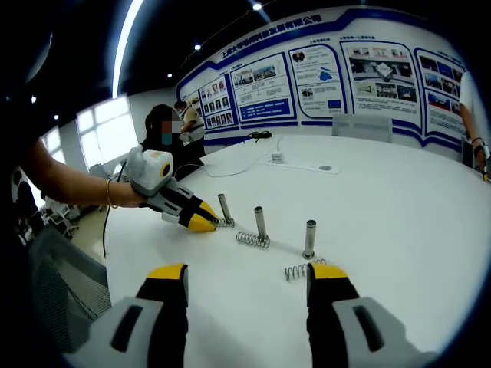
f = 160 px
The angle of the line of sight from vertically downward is 67°.
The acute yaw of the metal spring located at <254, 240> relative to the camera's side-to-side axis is 24°.
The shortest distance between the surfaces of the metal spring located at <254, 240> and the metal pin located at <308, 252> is 5.5 centimetres.
